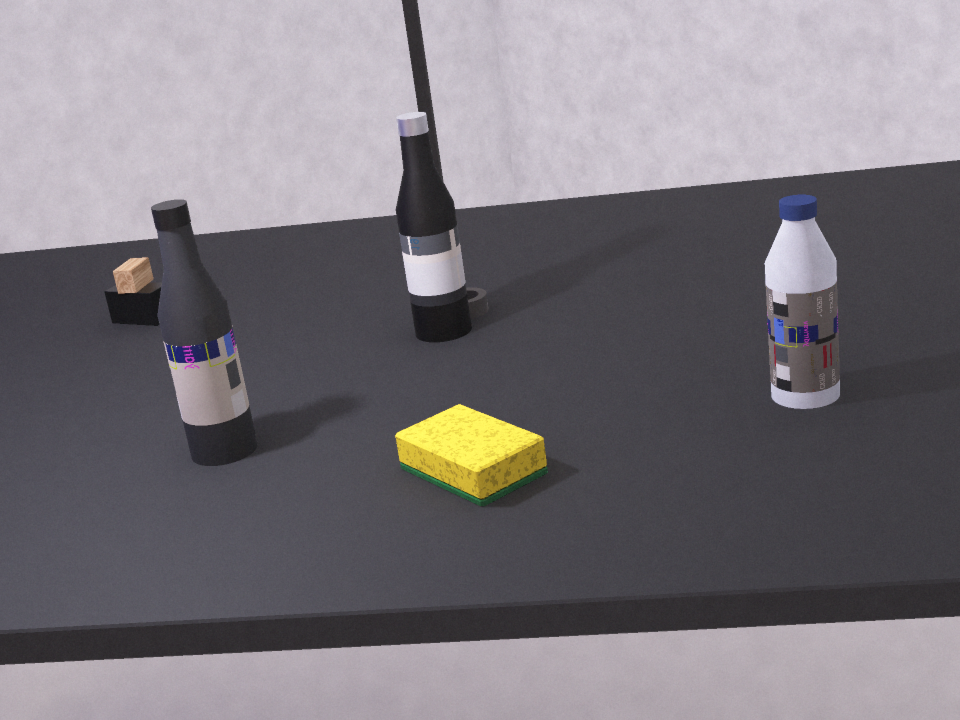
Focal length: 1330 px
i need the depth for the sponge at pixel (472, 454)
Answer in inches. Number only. 41.6
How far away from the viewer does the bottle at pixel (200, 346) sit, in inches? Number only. 44.7
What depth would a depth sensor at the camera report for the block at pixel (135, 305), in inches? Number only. 60.8
